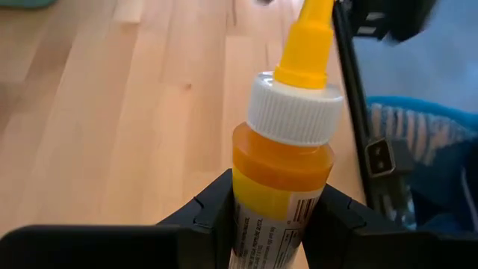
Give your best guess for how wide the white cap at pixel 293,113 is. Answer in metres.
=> A grasp on the white cap at pixel 293,113 requires a jaw opening of about 0.015 m.
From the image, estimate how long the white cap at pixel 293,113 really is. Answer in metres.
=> The true length of the white cap at pixel 293,113, not its pixel size, is 0.025 m.
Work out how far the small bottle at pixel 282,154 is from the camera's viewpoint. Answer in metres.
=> The small bottle at pixel 282,154 lies at roughly 0.069 m from the camera.
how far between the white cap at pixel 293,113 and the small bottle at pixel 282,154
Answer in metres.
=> The white cap at pixel 293,113 and the small bottle at pixel 282,154 are 0.012 m apart.
